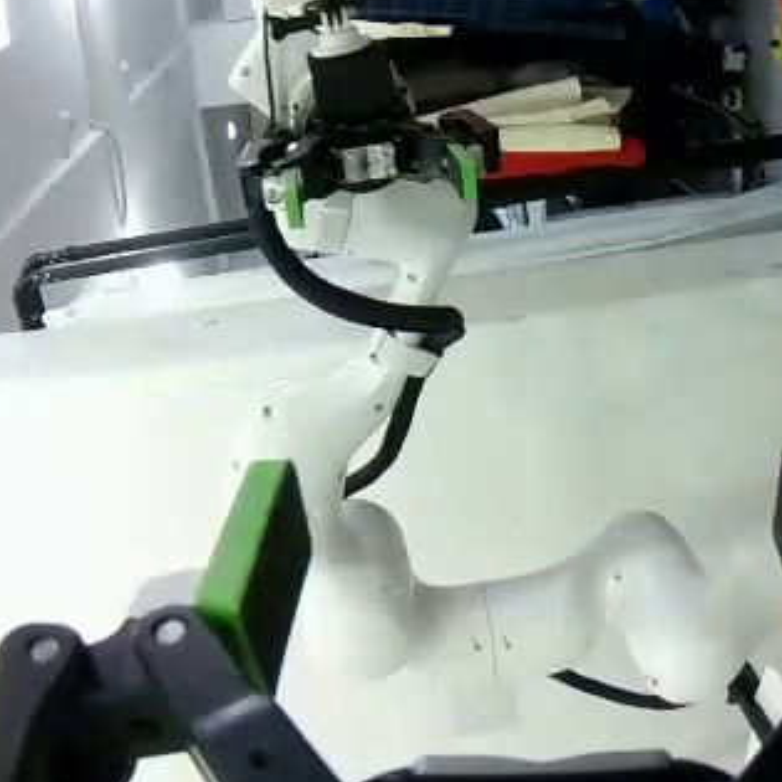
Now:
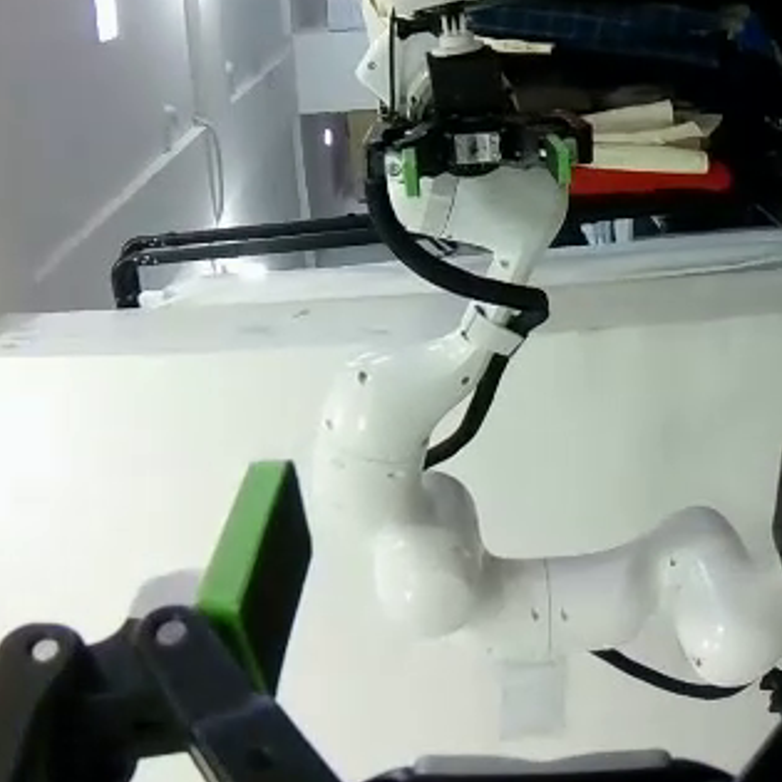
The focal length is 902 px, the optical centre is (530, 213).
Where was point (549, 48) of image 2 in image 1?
[448, 30]
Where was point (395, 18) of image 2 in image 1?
[269, 18]
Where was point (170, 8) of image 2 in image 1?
[61, 11]
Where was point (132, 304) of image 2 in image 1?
[37, 325]
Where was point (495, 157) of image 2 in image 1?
[390, 172]
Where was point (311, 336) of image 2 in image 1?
[222, 346]
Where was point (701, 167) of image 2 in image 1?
[613, 143]
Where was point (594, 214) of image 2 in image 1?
[506, 198]
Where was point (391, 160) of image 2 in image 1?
[269, 185]
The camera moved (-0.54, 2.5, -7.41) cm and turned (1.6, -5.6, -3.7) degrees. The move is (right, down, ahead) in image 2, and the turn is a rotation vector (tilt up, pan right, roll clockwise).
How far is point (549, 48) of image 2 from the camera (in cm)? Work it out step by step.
In image 1: (448, 30)
Lens distortion: small
Corrected for the turn = (448, 30) rotated by (-1.6, 5.6, 3.7) degrees = (548, 55)
Parallax in y = 55 - 48 = 7 px, too small to triangulate
Depth: about 184.7 cm
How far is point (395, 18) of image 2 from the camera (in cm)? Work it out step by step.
In image 1: (269, 18)
Lens distortion: too large to triangulate
Depth: about 64.4 cm
